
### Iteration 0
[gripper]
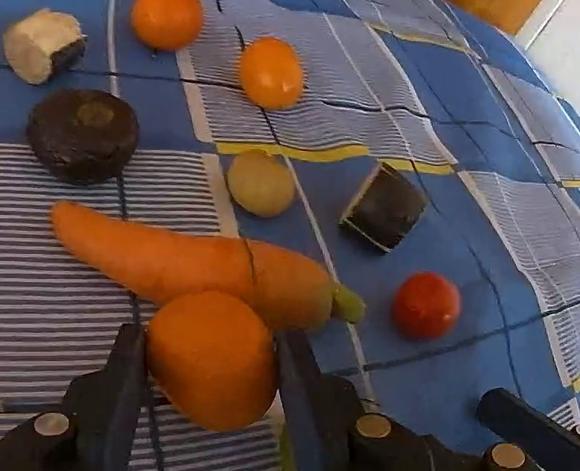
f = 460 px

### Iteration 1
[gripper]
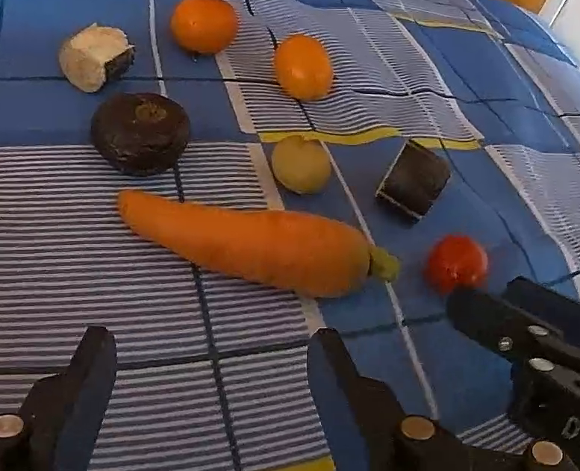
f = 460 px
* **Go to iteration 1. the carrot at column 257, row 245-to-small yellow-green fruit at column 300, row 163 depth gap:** 40 mm.
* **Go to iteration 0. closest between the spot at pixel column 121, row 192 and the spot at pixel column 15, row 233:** The spot at pixel column 15, row 233.
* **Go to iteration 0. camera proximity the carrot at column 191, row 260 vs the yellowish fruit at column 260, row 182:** The carrot.
